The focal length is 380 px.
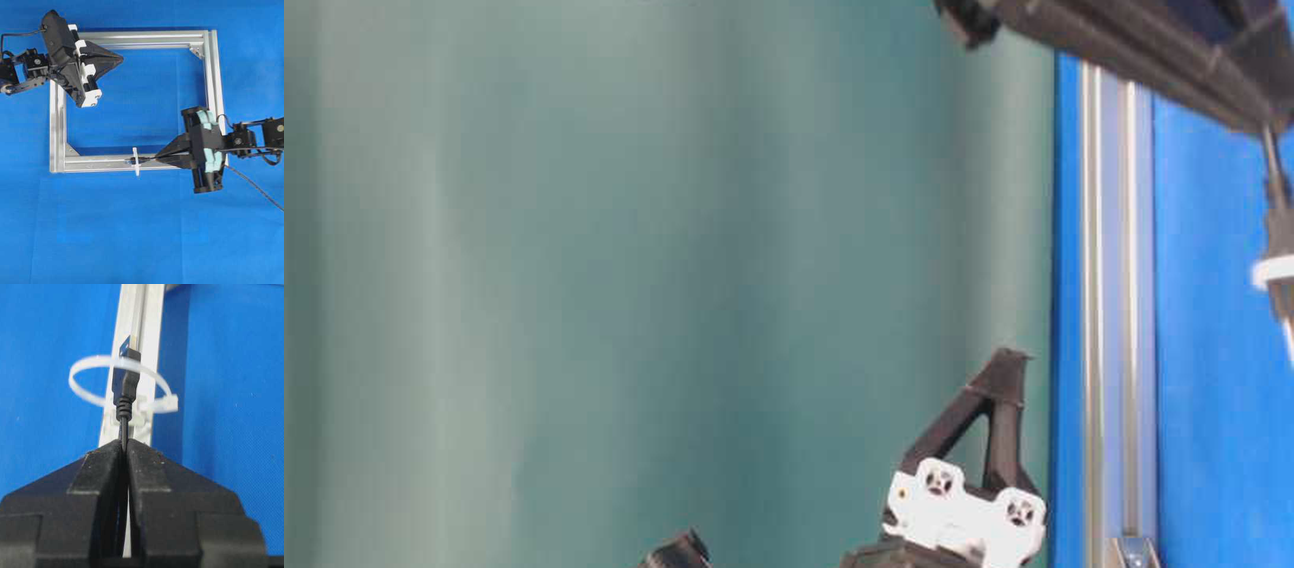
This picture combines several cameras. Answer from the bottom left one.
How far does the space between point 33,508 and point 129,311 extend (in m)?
0.20

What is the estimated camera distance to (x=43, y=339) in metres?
0.28

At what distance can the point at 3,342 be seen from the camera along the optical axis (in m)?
0.27

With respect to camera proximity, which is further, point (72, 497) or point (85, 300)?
point (85, 300)

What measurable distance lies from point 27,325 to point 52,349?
0.03 m

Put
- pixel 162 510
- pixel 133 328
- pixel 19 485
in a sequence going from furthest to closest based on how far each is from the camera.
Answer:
pixel 133 328
pixel 19 485
pixel 162 510

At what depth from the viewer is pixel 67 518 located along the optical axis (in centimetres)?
8.3

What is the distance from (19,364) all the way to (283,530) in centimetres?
20.1

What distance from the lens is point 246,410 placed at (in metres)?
0.26

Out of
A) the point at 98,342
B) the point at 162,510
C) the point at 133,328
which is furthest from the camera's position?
the point at 98,342

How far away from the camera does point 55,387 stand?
0.26 metres

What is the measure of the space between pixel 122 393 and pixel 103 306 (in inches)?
6.46

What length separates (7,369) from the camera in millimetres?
261

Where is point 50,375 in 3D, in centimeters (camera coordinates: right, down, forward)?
(-6.3, -3.4, 26.2)

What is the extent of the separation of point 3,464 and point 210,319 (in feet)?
0.60

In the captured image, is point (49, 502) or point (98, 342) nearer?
point (49, 502)

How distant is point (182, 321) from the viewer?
293 mm

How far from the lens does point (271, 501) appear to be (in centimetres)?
23.7

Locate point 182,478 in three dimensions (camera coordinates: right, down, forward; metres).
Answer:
(0.011, 0.015, 0.107)

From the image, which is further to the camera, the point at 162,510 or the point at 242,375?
the point at 242,375

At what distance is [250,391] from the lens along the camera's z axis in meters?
0.27

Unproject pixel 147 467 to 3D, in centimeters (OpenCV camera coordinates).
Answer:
(0.1, 1.2, 11.3)
